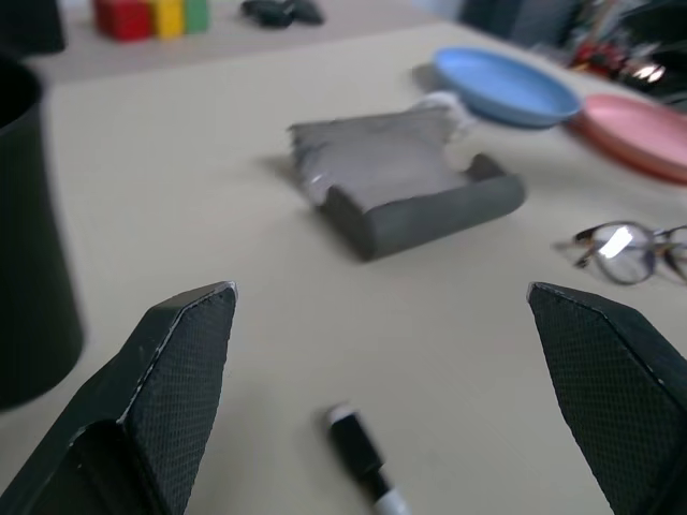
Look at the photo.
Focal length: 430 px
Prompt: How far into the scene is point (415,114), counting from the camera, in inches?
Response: approximately 13.7 inches

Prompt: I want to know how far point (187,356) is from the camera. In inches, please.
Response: approximately 2.9 inches

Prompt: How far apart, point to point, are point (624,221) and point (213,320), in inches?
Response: approximately 15.1 inches

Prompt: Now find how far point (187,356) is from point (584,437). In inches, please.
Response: approximately 2.9 inches

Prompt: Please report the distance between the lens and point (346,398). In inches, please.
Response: approximately 7.4 inches

